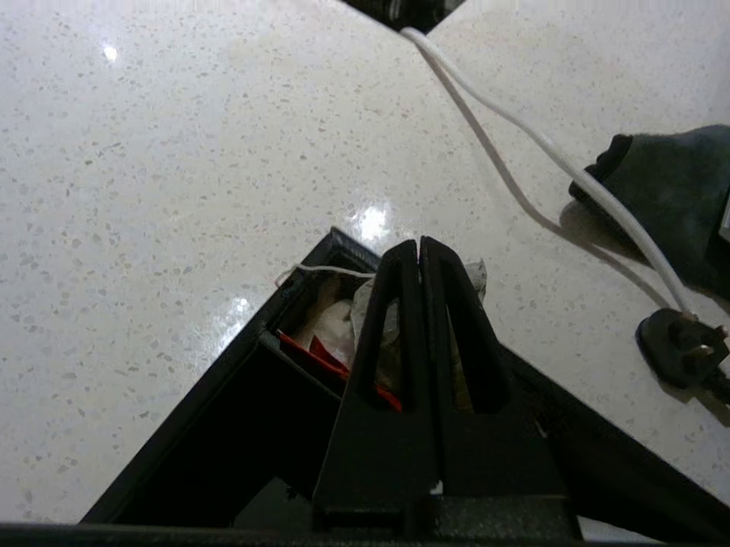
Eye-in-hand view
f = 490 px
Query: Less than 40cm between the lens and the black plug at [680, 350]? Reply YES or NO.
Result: YES.
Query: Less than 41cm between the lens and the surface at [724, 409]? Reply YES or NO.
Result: YES.
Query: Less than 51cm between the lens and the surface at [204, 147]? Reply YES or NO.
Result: YES.
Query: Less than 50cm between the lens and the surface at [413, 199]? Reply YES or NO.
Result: YES.
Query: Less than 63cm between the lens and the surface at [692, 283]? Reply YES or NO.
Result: YES.
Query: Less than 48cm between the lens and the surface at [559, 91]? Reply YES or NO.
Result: YES.
